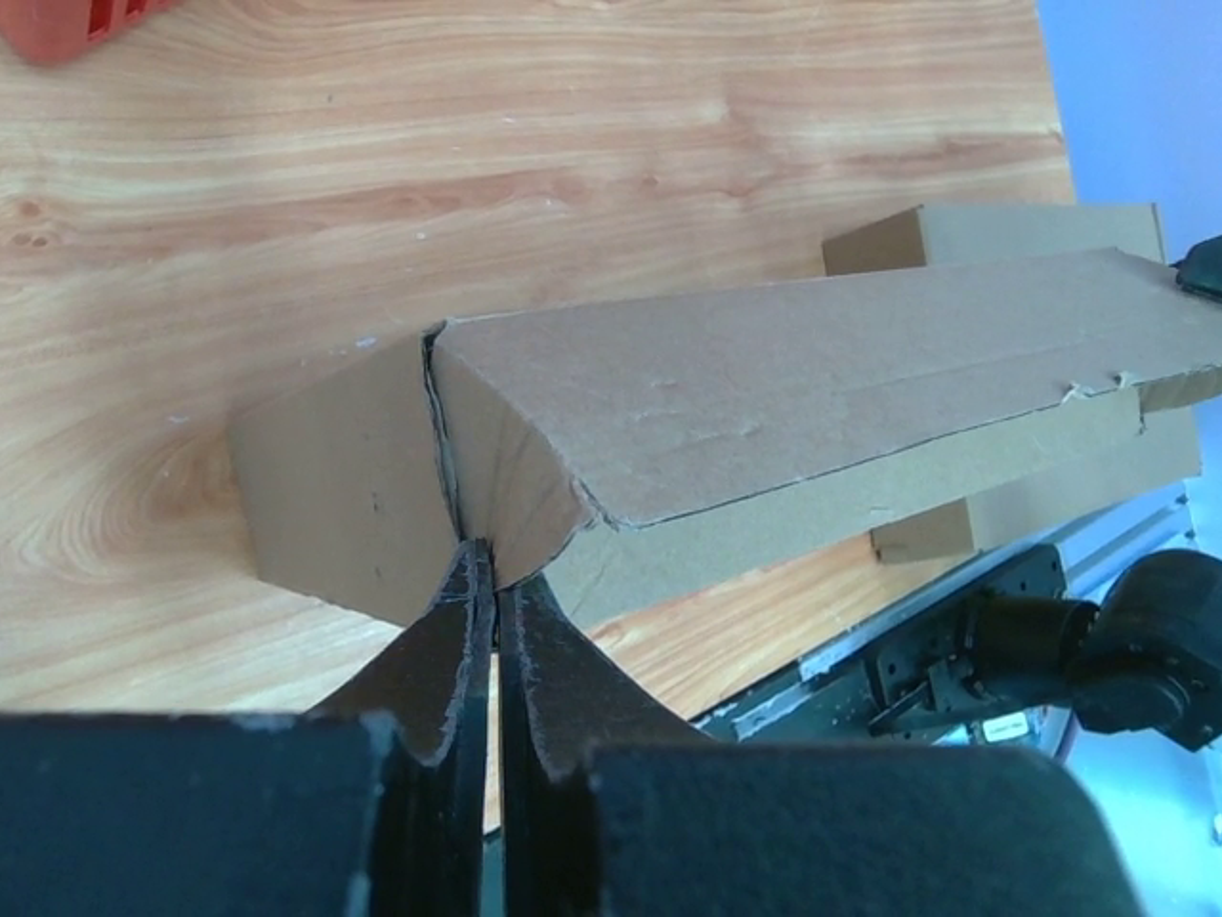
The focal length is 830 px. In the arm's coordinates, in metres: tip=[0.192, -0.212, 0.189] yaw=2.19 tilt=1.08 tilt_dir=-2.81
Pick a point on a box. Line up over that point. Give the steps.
Box: pixel (665, 440)
Spot straight below the gripper: (380, 561)
Error right in the picture: about 0.021 m
Error up in the picture: about 0.022 m
Picture right, in the arm's axes = (cos(yaw), sin(yaw)) = (cos(2.19), sin(2.19)) = (-0.580, 0.814)
Picture up, in the arm's axes = (-sin(yaw), cos(yaw)) = (-0.814, -0.580)
Move = error right * picture right + error up * picture up = 0.021 * (-0.580, 0.814) + 0.022 * (-0.814, -0.580) = (-0.030, 0.004) m
Target = tip + move = (0.192, -0.212) + (-0.030, 0.004) = (0.162, -0.208) m
Distance to move = sqrt((-0.030)^2 + 0.004^2) = 0.030 m
Lined up before the move (within 0.02 m)? 0.030 >= 0.02, so no
